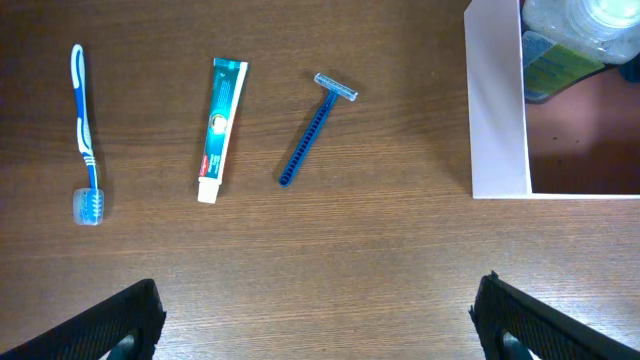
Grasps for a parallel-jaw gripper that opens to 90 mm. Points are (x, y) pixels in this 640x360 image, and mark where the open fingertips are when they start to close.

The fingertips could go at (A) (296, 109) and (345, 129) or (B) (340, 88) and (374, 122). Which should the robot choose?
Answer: A

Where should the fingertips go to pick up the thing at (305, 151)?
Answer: [[293, 128], [329, 140]]

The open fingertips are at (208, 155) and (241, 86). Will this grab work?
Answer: No

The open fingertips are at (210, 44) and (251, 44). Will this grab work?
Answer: No

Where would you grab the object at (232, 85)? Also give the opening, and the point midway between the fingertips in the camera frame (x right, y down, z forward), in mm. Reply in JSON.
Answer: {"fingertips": [[202, 128], [245, 130]], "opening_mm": 43, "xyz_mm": [-96, -51, 324]}

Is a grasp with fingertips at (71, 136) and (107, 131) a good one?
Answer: Yes

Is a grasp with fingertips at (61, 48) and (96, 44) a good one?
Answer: No

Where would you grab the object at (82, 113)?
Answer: [[75, 135], [103, 132]]

